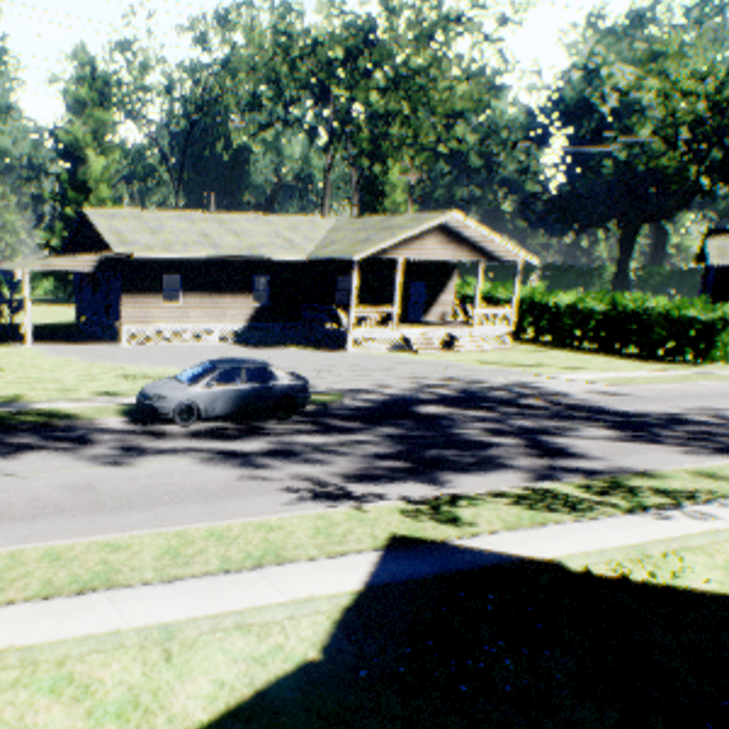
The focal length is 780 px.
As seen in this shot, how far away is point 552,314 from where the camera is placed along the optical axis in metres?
47.1

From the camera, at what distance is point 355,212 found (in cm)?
7971

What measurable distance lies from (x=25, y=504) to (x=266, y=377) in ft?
31.3

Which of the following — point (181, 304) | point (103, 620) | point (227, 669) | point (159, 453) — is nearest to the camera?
point (227, 669)

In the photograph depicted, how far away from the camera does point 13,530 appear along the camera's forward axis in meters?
11.9

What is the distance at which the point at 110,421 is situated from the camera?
67.0 ft

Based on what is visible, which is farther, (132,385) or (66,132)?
(66,132)

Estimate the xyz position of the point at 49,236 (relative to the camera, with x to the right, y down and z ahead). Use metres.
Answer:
(-26.93, -10.99, 64.77)

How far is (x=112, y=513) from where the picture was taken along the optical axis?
13151mm

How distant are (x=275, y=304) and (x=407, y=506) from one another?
2874 centimetres

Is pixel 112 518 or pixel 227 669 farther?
pixel 112 518

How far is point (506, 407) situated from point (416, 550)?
1432cm

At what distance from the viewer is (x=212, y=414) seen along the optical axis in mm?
21016

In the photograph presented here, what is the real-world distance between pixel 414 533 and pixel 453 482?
392cm

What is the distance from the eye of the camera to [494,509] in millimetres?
14855

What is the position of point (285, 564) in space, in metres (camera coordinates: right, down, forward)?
(-1.18, 2.98, 11.27)

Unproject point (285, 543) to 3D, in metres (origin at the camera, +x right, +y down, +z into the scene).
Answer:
(-1.27, 2.85, 12.15)

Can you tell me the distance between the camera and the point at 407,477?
17.0 metres

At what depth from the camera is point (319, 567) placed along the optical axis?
11293 millimetres

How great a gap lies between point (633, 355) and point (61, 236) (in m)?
46.3

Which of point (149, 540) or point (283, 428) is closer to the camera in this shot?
point (149, 540)

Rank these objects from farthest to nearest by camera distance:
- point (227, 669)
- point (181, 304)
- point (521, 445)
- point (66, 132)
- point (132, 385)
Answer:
point (66, 132) → point (181, 304) → point (132, 385) → point (521, 445) → point (227, 669)

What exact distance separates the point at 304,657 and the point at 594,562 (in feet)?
18.8
